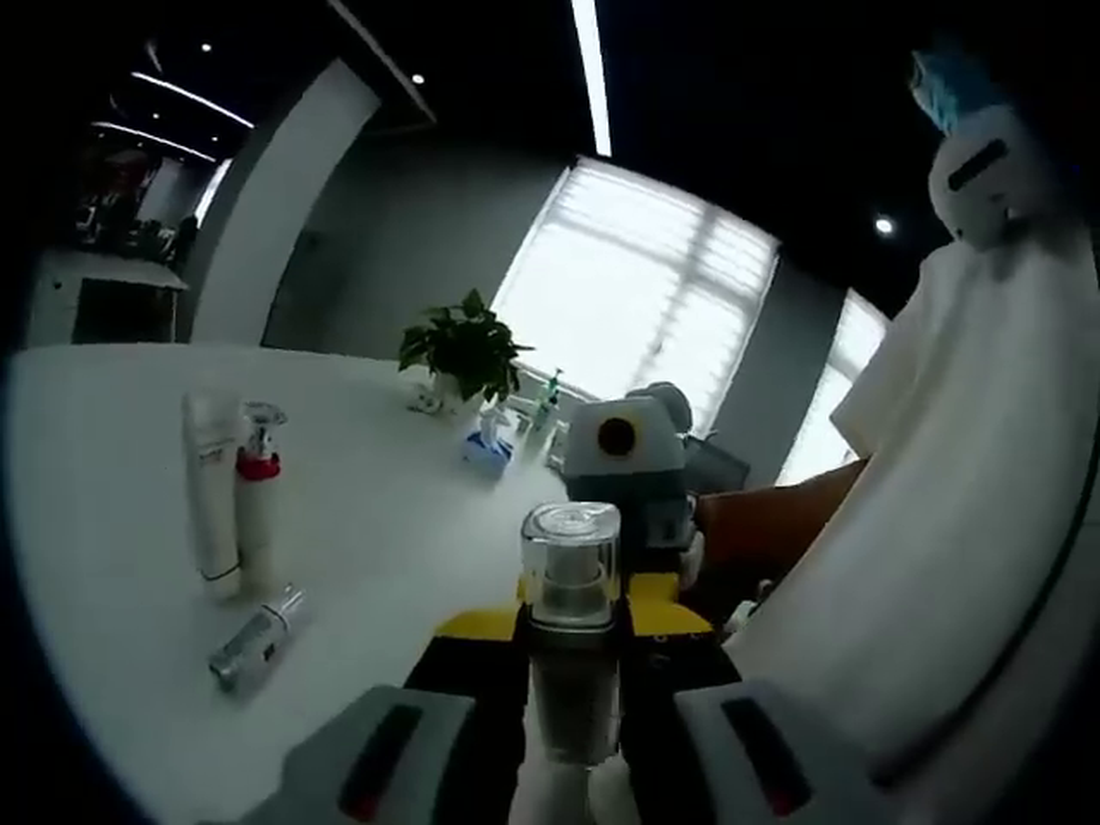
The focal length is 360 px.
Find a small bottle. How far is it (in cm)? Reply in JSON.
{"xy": [258, 459], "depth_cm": 20.4}
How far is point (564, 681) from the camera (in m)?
0.093
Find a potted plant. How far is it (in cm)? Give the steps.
Position in the image: (468, 348)
Edges: (433, 386), (501, 322)
Span in pixels = sqrt((501 - 433)^2 + (386 - 322)^2) = 93 px
Physical span: about 27.3 cm
Distance = focal length * physical span / span in pixels = 360 * 27.3 / 93 = 105.7 cm
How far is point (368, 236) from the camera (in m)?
2.397
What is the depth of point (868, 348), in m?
2.106
